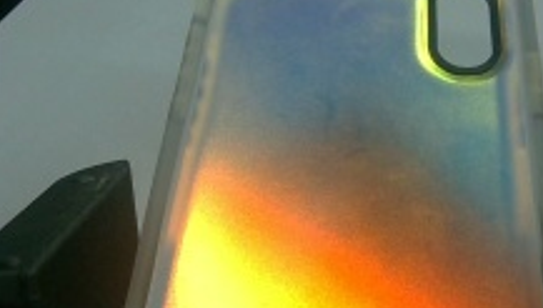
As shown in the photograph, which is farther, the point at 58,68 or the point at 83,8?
the point at 83,8

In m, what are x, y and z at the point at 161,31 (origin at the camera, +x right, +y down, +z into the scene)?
(-0.063, -0.070, 0.327)

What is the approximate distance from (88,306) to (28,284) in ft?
0.044

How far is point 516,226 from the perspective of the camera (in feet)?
0.257

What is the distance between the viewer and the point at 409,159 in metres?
0.088

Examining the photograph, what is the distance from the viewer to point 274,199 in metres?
0.086

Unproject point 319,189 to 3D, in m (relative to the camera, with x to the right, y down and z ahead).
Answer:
(0.008, 0.006, 0.087)

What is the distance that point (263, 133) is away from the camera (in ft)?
0.305

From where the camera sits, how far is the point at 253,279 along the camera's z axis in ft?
0.267

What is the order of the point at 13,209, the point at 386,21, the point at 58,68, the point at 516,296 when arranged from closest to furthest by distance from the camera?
the point at 516,296, the point at 386,21, the point at 13,209, the point at 58,68

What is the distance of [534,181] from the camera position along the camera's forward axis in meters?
0.082

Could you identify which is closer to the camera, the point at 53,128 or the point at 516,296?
the point at 516,296

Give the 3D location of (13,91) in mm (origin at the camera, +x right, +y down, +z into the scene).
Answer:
(-160, -38, 354)

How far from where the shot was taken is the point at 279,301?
0.079 m

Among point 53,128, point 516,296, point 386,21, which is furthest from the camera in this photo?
point 53,128

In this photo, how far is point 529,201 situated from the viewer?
80mm

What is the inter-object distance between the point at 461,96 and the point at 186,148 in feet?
0.156

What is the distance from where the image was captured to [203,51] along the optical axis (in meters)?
0.105

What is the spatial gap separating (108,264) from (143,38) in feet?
0.874

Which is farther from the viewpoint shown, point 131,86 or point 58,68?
point 58,68

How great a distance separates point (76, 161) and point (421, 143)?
0.748 ft
